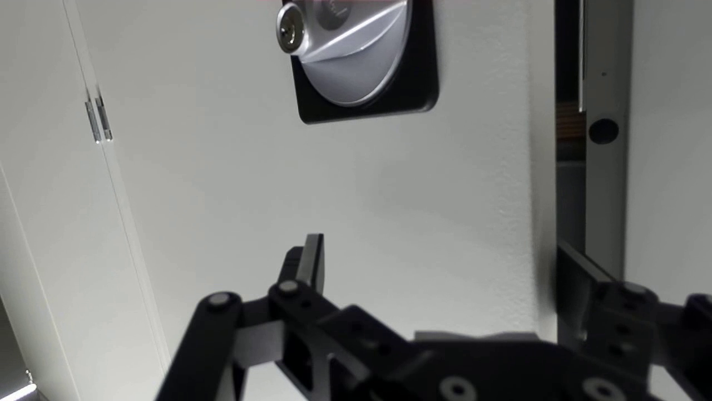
the ajar door at pixel <401, 190> range from camera: 6 inches
camera-to-point <26, 268> distance: 44 inches
Euclidean distance point <487, 314> to the ajar door at pixel <401, 190>: 2 inches
camera range to point <357, 123>: 7 inches
